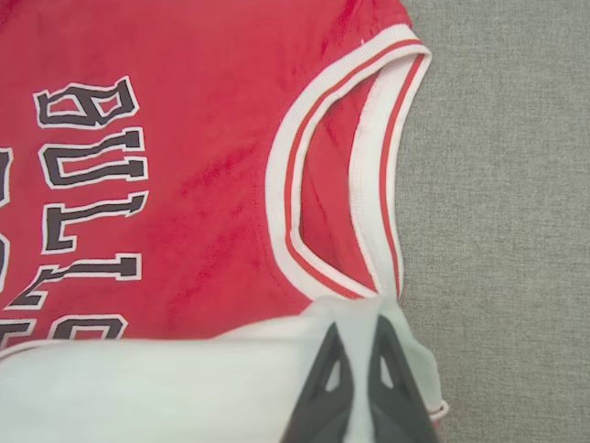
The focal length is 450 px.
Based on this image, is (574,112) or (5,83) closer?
(574,112)

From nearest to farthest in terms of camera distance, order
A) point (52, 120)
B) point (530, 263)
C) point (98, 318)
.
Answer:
1. point (530, 263)
2. point (98, 318)
3. point (52, 120)

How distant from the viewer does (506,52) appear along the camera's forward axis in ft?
0.74

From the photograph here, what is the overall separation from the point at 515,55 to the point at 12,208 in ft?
0.86

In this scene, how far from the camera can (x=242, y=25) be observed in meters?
0.25

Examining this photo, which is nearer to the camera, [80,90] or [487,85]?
[487,85]

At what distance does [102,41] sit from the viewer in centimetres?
26.4

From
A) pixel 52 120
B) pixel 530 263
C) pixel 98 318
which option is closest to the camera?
pixel 530 263

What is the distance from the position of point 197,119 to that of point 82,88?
0.232 feet

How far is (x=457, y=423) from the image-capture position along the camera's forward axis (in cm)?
17.6

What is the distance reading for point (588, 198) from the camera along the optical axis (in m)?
0.19

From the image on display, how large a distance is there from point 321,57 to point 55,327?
18.0 cm

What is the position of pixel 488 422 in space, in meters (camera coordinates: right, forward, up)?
(0.081, 0.173, -0.084)

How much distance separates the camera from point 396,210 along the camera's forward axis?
8.17 inches

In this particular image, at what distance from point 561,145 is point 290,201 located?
0.13m

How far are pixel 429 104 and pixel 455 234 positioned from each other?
0.07 m

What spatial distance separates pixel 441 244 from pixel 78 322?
0.557ft

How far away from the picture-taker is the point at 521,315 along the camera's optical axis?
0.601ft

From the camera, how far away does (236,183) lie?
22.0 centimetres

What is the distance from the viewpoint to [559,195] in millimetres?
197

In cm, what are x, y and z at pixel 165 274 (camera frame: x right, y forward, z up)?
(-5.9, 21.4, -2.5)

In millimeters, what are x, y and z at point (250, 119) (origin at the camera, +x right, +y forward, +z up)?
(-21, 231, 48)
